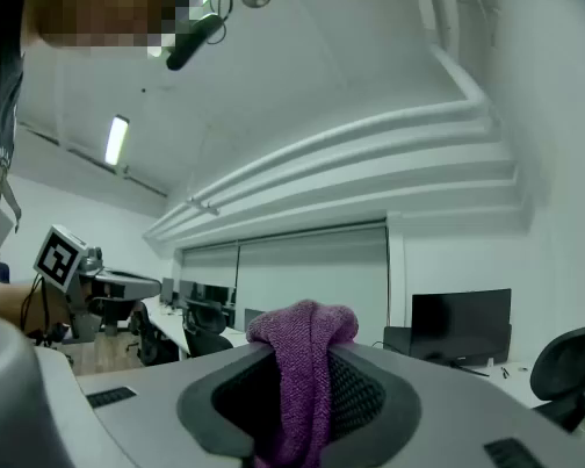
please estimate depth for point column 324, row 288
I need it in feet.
Roughly 4.8 ft.

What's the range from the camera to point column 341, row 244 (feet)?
Roughly 4.9 ft.

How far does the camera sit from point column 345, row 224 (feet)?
Roughly 4.9 ft.

